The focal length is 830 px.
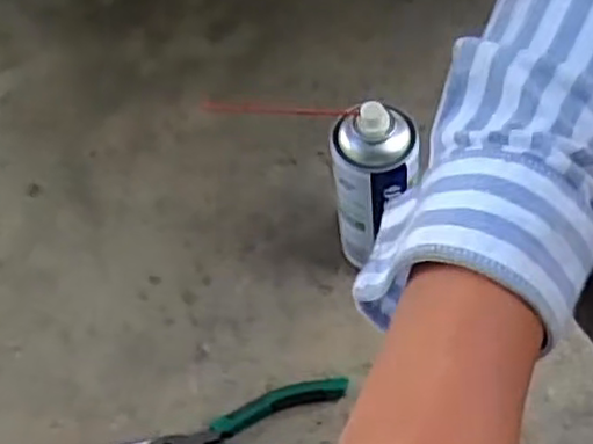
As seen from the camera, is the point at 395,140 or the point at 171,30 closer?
the point at 395,140

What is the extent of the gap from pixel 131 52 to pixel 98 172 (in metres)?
0.15

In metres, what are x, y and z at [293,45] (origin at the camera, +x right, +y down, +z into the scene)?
(-0.003, -0.185, 0.863)

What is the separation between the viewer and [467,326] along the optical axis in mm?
221

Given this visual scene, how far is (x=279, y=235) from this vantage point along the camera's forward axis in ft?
2.46

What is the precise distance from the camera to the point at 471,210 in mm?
239

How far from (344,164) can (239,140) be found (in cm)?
22.6

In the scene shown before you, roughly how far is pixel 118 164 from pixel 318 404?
1.020 ft

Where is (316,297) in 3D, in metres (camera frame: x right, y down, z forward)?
(0.018, 0.064, 0.716)

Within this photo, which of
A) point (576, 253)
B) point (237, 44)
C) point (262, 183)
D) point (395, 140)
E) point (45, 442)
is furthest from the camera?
point (237, 44)

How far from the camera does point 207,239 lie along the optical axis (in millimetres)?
766

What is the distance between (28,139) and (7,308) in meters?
0.19

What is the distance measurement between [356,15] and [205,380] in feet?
1.42

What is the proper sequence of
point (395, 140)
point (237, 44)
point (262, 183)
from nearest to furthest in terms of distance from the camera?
point (395, 140) → point (262, 183) → point (237, 44)

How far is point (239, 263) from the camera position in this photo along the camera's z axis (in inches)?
29.34

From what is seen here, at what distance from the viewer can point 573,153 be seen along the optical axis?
0.823ft

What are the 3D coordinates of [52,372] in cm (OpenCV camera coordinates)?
(-19.8, 12.3, 70.9)

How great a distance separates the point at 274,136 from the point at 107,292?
0.690 feet

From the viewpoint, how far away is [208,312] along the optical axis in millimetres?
730

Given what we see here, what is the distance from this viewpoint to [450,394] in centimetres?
21.1

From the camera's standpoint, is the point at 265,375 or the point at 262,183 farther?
the point at 262,183

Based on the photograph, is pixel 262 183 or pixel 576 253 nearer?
pixel 576 253

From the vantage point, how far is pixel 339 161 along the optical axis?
0.60m
